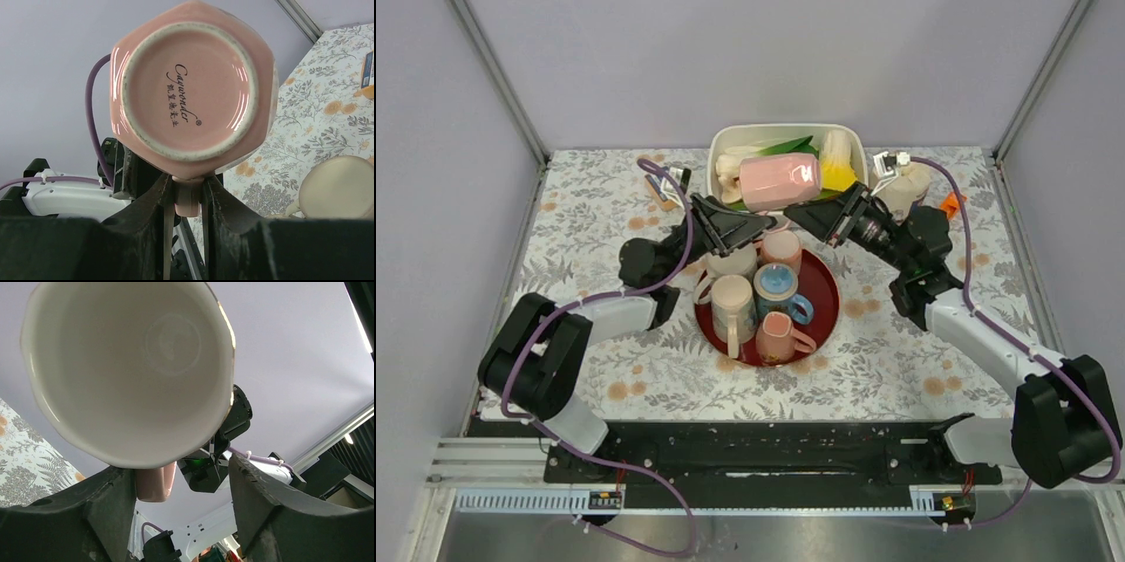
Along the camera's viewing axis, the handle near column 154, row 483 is 5.3 inches out.
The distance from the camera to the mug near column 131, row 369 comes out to 5.7 inches.
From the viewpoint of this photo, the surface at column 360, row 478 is 168.6 inches away.
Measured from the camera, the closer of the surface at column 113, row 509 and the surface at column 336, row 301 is the surface at column 113, row 509.
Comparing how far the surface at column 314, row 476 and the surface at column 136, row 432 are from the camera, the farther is the surface at column 314, row 476.
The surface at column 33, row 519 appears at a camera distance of 1.8 inches.
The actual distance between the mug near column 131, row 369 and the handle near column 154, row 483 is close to 2.6 inches.
